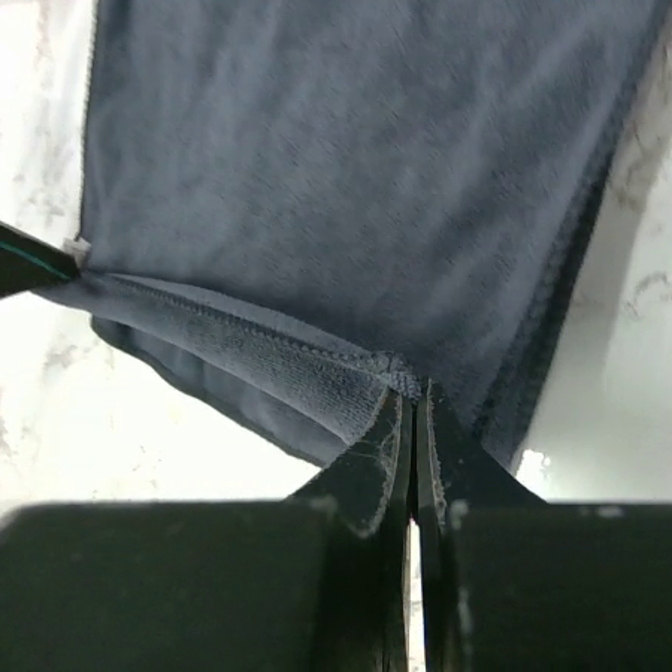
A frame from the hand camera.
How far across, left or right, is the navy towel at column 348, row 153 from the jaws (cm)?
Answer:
2.5 cm left, more or less.
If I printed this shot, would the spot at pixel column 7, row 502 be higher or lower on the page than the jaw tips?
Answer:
The spot at pixel column 7, row 502 is lower in the shot.
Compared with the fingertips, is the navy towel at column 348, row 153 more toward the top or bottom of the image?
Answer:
The navy towel at column 348, row 153 is closer to the top edge than the fingertips.
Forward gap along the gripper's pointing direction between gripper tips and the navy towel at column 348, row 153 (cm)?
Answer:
Still 10.4 cm.
